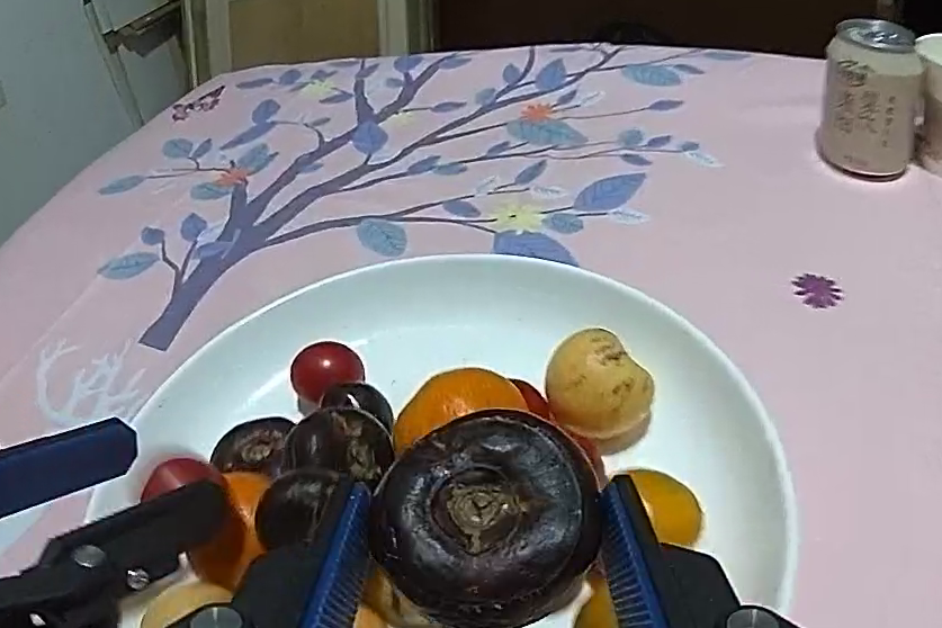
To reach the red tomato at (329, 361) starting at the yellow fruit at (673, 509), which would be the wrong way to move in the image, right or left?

Right

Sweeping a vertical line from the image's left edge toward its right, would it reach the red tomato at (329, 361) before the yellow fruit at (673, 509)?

Yes

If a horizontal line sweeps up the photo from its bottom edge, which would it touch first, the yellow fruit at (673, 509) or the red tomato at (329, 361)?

The yellow fruit

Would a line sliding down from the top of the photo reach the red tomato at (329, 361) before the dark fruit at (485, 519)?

Yes

